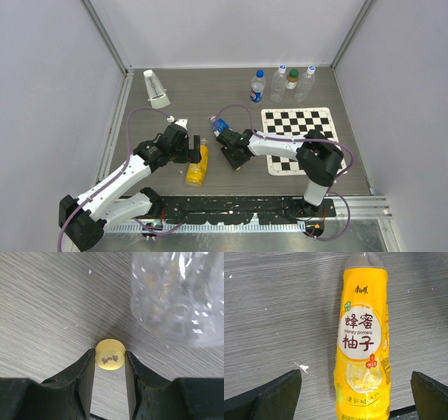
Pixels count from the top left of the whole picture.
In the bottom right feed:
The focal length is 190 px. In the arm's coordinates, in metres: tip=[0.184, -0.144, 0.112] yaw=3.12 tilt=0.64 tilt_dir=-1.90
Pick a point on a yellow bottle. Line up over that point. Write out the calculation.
Yellow bottle: pixel (362, 332)
Spot straight below the gripper: (344, 355)
Error right in the image ≈ 0.017 m
Error up in the image ≈ 0.024 m
Image right, in the arm's axes = (cos(yaw), sin(yaw)) = (cos(3.12), sin(3.12)) = (-1.000, 0.022)
Image up, in the arm's axes = (-sin(yaw), cos(yaw)) = (-0.022, -1.000)
Move = error right × image right + error up × image up = 0.017 × (-1.000, 0.022) + 0.024 × (-0.022, -1.000) = (-0.018, -0.024) m
Goal = tip + move = (0.184, -0.144) + (-0.018, -0.024) = (0.166, -0.168) m
Length of the move = √((-0.018)² + (-0.024)²) = 0.030 m
Lined up already (within 0.02 m)? 0.030 ≥ 0.02, so no
